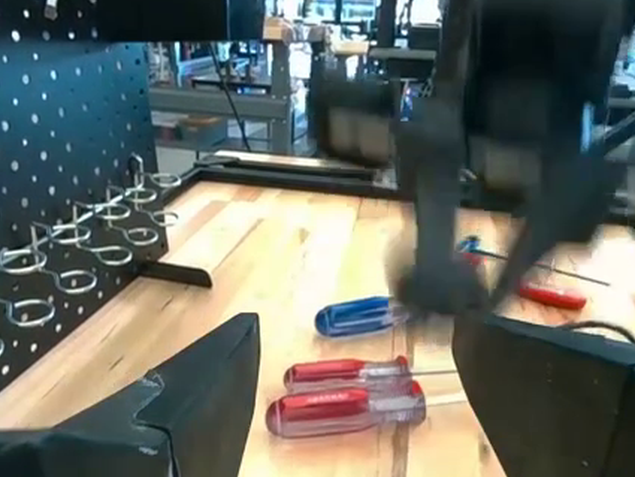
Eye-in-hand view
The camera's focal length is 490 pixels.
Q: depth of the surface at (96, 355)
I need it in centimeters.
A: 39.7 centimeters
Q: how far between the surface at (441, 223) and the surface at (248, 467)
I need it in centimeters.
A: 21.1 centimeters
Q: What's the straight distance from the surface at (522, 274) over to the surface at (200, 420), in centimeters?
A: 14.3 centimeters
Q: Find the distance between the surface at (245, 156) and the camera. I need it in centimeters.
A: 91.0 centimeters
